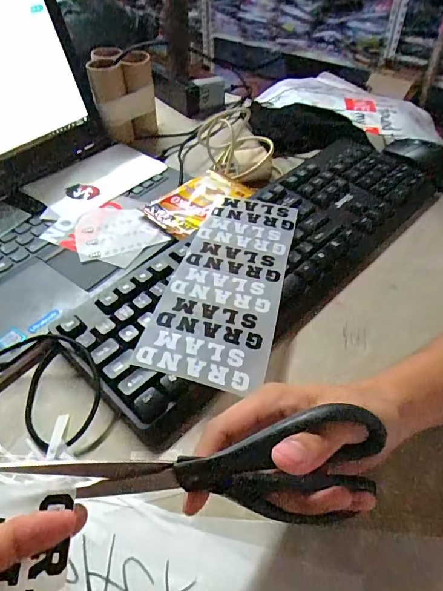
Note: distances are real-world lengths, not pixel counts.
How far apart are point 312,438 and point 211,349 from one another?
0.144 meters

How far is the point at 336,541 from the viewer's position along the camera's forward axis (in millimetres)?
254

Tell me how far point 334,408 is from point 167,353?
155 mm

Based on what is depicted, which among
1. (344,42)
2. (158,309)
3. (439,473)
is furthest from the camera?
(344,42)

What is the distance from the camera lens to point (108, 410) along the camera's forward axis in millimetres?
304

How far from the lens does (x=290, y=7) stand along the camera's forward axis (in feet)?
6.994

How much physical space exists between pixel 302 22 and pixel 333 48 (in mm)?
273

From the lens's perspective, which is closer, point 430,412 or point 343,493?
point 343,493

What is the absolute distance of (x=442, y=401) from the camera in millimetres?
260

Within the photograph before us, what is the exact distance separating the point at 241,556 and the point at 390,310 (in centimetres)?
24.6

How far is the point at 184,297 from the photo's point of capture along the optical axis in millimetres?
361

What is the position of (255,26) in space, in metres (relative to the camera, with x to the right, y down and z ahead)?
(0.196, -1.545, 2.381)

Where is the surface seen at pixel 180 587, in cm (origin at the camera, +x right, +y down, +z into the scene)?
(-2.4, 16.8, 23.9)

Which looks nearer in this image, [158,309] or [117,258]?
[158,309]

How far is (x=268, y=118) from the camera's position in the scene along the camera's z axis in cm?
60.9

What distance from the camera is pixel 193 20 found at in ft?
7.558

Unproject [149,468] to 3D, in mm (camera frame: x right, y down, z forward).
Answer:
(-35, 83, 199)

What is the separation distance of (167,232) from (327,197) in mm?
183

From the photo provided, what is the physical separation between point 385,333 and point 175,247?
0.692 ft

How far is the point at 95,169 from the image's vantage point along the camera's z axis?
1.709 feet

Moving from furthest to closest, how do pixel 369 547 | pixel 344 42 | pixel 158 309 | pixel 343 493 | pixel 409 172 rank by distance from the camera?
pixel 344 42 > pixel 409 172 > pixel 158 309 > pixel 369 547 > pixel 343 493

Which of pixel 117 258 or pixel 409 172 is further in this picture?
pixel 409 172

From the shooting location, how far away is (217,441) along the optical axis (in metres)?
0.224
